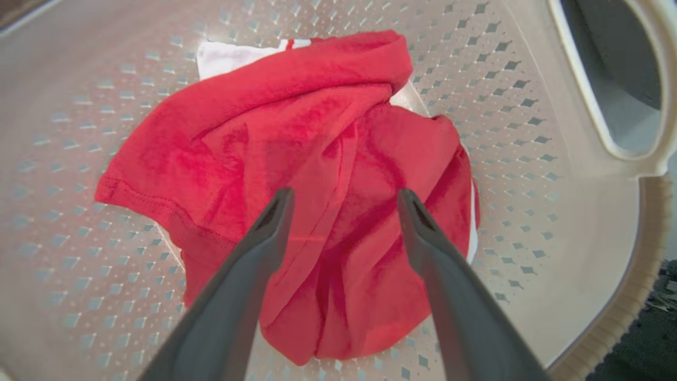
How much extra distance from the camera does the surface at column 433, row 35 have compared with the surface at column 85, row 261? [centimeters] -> 5.9 cm
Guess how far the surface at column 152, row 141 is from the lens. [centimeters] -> 13.6 cm
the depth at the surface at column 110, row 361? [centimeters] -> 11.7 cm
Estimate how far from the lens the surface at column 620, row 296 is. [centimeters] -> 12.9 cm
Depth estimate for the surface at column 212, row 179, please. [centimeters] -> 15.3 cm
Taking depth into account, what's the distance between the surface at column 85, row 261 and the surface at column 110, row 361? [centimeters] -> 5.1 cm
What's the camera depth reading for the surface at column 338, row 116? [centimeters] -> 13.7 cm
